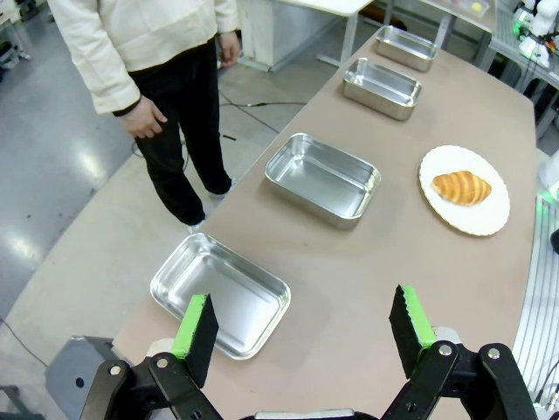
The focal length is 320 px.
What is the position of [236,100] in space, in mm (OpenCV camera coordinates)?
(-287, -762, 2008)

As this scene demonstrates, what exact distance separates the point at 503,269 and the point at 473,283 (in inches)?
3.40

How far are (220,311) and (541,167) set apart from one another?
1034 millimetres

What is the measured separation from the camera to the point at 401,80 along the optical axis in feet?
2.330

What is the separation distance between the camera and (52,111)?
203.6cm

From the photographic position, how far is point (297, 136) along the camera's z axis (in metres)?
0.574

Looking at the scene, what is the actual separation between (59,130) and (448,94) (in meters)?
2.440

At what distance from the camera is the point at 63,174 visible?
68.04 inches

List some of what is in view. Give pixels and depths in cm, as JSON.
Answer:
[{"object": "bread", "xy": [461, 186], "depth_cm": 54.6}]

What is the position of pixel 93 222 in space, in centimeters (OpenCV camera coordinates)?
(-104.5, 4.5, 157.6)

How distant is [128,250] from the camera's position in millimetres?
1502

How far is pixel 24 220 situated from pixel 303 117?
191.4cm

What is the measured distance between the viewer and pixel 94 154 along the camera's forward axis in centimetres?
180.5

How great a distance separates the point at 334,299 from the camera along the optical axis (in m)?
0.479

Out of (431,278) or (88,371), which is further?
(88,371)

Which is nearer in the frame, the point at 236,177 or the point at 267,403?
the point at 267,403

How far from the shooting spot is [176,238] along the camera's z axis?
1539mm

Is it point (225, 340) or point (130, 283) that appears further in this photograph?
point (130, 283)
